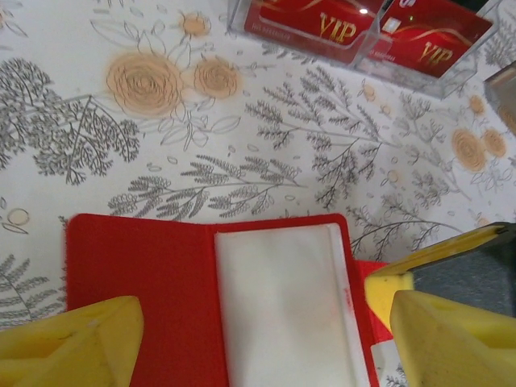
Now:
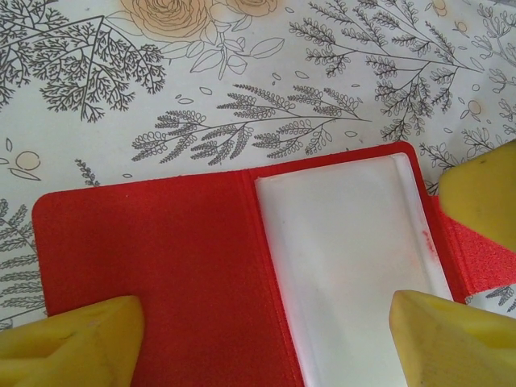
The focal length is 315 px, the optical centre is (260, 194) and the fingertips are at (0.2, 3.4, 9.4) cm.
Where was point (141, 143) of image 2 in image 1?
[115, 204]
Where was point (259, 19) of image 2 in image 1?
[220, 101]
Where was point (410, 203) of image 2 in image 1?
[337, 265]
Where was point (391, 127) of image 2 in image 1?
[323, 192]
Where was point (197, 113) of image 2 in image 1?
[163, 178]
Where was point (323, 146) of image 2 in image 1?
[266, 208]
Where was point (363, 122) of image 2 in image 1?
[300, 188]
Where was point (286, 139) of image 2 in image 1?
[236, 202]
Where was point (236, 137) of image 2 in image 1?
[195, 199]
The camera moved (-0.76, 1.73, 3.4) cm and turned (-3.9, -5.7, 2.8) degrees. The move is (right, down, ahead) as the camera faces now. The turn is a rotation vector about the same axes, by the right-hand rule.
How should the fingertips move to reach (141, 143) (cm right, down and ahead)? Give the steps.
In image 1: (115, 204)
Lens distortion: small
Without the rotation = (115, 204) rotated by (3.9, 5.7, -2.8) degrees = (152, 189)
Disparity in y = 189 - 143 = 46 px
Pixels from centre = 189 - 194 = -5 px
Depth = (focal length × move down - pixels from centre × move ahead) / disparity = (315 × 1.73 - (-5) × 3.4) / 46 = (544.95 - (-17)) / 46 = 561.95 / 46 = 12.2 cm
Right of the camera = (x - centre x) × depth / focal length = (141 - 260) × 12.2 / 315 = -4.6 cm
Down from the camera = (y - centre y) × depth / focal length = (143 - 194) × 12.2 / 315 = -2.0 cm
From the fingertips = (right, down, depth) - fingertips = (-4.6, -2.0, 12.2) - (0.2, 3.4, 9.4) = (-4.8, -5.4, 2.8) cm
Would closing now pinch that exact spot? no
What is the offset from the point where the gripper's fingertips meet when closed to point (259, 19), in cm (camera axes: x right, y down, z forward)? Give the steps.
In image 1: (220, 101)
Lens distortion: small
Without the rotation = (220, 101) rotated by (3.9, 5.7, -2.8) degrees = (246, 79)
Disparity in y = 79 - 19 = 60 px
Pixels from centre = 79 - 194 = -115 px
Depth = (focal length × move down - pixels from centre × move ahead) / disparity = (315 × 1.73 - (-115) × 3.4) / 60 = (544.95 - (-391)) / 60 = 935.95 / 60 = 15.6 cm
Right of the camera = (x - centre x) × depth / focal length = (259 - 260) × 15.6 / 315 = 0.0 cm
Down from the camera = (y - centre y) × depth / focal length = (19 - 194) × 15.6 / 315 = -8.7 cm
From the fingertips = (right, down, depth) - fingertips = (0.0, -8.7, 15.6) - (0.2, 3.4, 9.4) = (-0.2, -12.1, 6.2) cm
Would closing now pinch that exact spot? no
